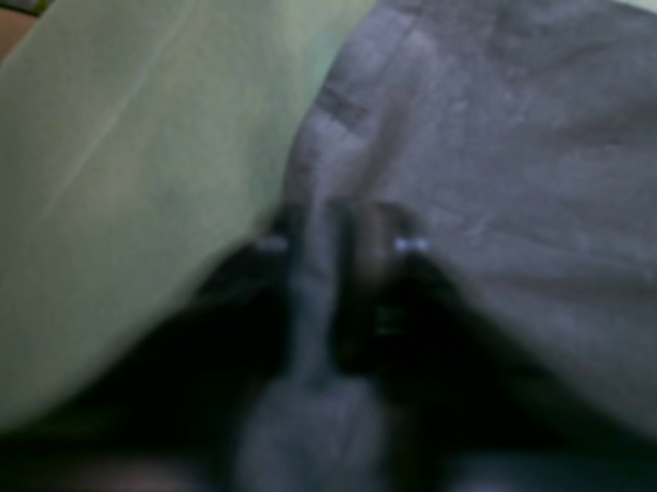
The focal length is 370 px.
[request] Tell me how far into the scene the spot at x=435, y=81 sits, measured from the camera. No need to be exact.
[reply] 13 cm from the camera.
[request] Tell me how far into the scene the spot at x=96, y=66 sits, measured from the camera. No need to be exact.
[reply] 18 cm from the camera.
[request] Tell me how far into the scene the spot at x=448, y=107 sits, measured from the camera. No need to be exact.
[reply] 12 cm from the camera.
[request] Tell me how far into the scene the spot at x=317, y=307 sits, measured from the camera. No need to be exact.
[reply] 10 cm from the camera.
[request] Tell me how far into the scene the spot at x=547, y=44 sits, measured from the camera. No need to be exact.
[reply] 12 cm from the camera.
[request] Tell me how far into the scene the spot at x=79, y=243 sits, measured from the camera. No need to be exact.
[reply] 14 cm from the camera.
